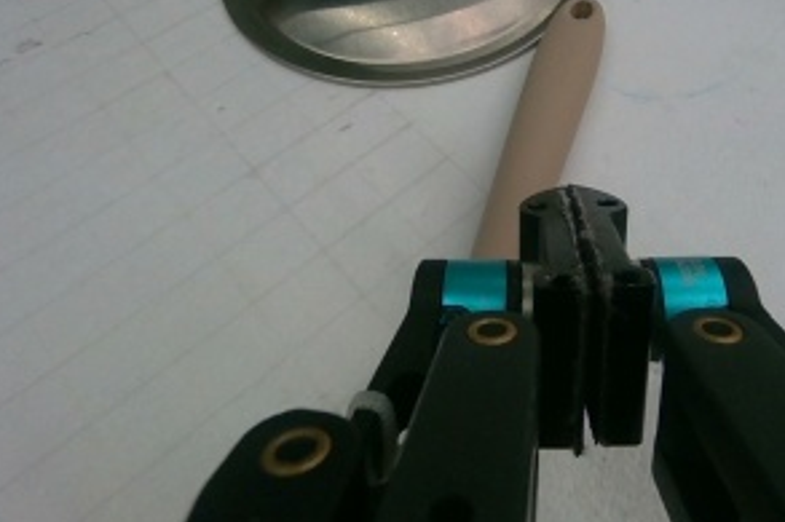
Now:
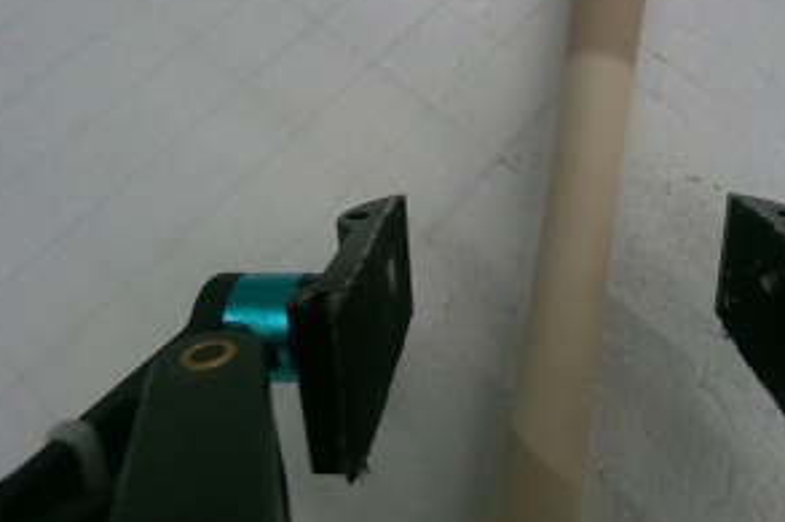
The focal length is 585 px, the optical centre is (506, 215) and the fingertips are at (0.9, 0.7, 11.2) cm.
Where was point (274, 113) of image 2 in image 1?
[237, 285]
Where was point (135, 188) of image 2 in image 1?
[114, 339]
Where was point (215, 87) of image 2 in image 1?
[195, 256]
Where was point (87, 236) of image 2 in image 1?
[67, 377]
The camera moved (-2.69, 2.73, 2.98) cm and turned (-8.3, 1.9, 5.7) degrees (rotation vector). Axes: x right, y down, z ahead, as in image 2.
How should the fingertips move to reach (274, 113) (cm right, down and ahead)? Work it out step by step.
Match in image 1: (237, 285)
Lens distortion: small
Without the rotation = (237, 285) rotated by (8.3, -1.9, -5.7) degrees = (220, 228)
Disparity in y = 228 − 113 = 115 px
Pixels from centre = 228 − 215 = 13 px
Depth = (focal length × move down − pixels from centre × move ahead) / disparity = (585 × 2.73 − 13 × 2.98) / 115 = (1597.05 − 38.74) / 115 = 1558.31 / 115 = 13.6 cm
Right of the camera = (x − centre x) × depth / focal length = (274 − 506) × 13.6 / 585 = -5.4 cm
Down from the camera = (y − centre y) × depth / focal length = (113 − 215) × 13.6 / 585 = -2.4 cm
Offset = (right, down, depth) − fingertips = (-5.4, -2.4, 13.6) − (0.9, 0.7, 11.2) = (-6.3, -3.1, 2.4) cm
Is that point where the fingertips would close? no
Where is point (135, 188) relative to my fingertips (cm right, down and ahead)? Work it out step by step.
Match in image 1: (114, 339)
Lens distortion: small
Without the rotation = (114, 339) rotated by (8.3, -1.9, -5.7) degrees = (106, 293)
Disparity in y = 293 − 188 = 105 px
Pixels from centre = 293 − 215 = 78 px
Depth = (focal length × move down − pixels from centre × move ahead) / disparity = (585 × 2.73 − 78 × 2.98) / 105 = (1597.05 − 232.44) / 105 = 1364.61 / 105 = 13.0 cm
Right of the camera = (x − centre x) × depth / focal length = (135 − 506) × 13.0 / 585 = -8.2 cm
Down from the camera = (y − centre y) × depth / focal length = (188 − 215) × 13.0 / 585 = -0.6 cm
Offset = (right, down, depth) − fingertips = (-8.2, -0.6, 13.0) − (0.9, 0.7, 11.2) = (-9.1, -1.3, 1.8) cm
Is that point where the fingertips would close? no
